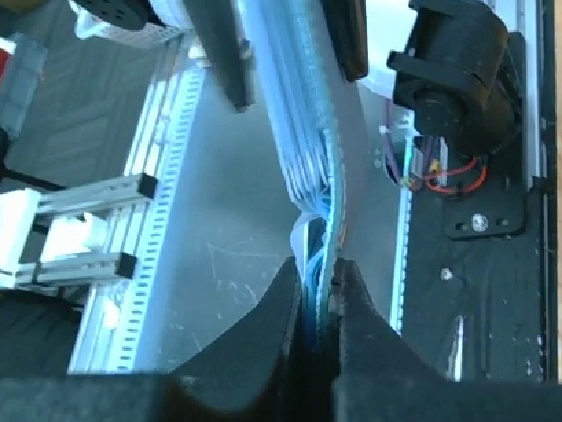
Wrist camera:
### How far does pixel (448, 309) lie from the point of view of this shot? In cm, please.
approximately 47 cm

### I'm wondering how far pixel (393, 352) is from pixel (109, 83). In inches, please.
approximately 118 in

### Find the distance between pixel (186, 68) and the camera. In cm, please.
approximately 88 cm

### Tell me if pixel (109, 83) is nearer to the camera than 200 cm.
no

